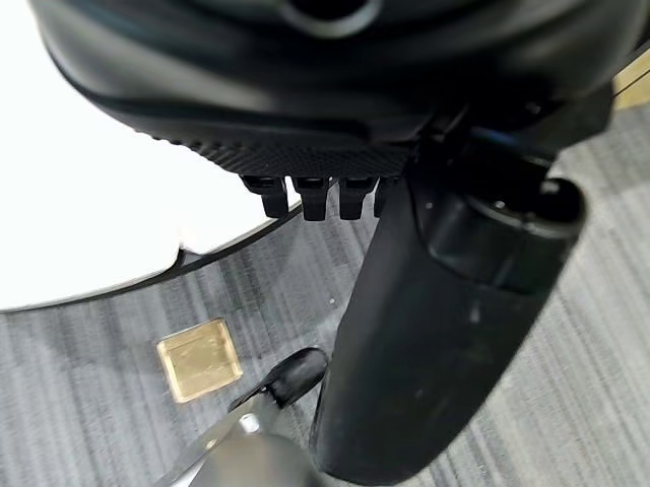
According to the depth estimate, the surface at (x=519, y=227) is 4.4 centimetres from the camera.
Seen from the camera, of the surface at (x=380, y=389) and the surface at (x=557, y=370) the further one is the surface at (x=557, y=370).
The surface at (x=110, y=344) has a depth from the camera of 58.2 centimetres.
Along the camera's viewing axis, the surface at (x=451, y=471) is 58.5 centimetres out.
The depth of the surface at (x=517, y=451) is 60.2 centimetres.
